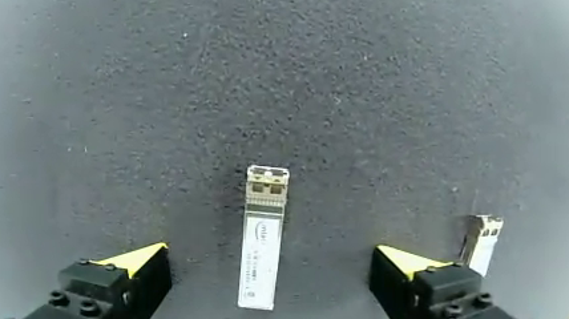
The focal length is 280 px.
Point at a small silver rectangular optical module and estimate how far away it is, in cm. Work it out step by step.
Position in the image: (266, 186)
Opposite edges: (244, 236), (280, 239)
Apparent span = √((280 − 244)² + (239 − 236)²) = 36 px
True span ≈ 1.2 cm
Distance = focal length × true span / apparent span = 280 × 1.2 / 36 = 9.3 cm
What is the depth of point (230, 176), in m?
0.100
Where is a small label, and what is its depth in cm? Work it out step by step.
Position in the image: (261, 241)
Opposite edges: (242, 260), (278, 263)
Apparent span = √((278 − 242)² + (263 − 260)²) = 36 px
True span ≈ 1.3 cm
Distance = focal length × true span / apparent span = 280 × 1.3 / 36 = 10.1 cm
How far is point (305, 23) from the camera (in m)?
0.100
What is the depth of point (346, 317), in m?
0.099
